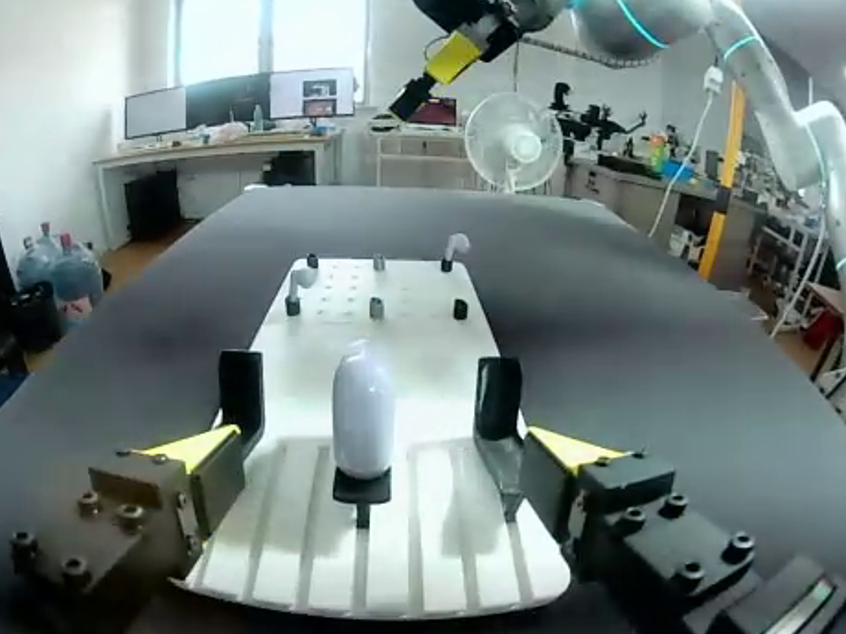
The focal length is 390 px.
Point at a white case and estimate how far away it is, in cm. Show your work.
Position in the image: (365, 403)
Opposite edges: (331, 410), (394, 410)
Span in the image = 394 - 331 = 63 px
Physical span ≈ 2.1 cm
Depth = focal length × physical span / span in the image = 390 × 2.1 / 63 = 13.0 cm
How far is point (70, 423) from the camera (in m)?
0.17
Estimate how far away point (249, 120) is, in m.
2.34
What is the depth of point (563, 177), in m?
1.72
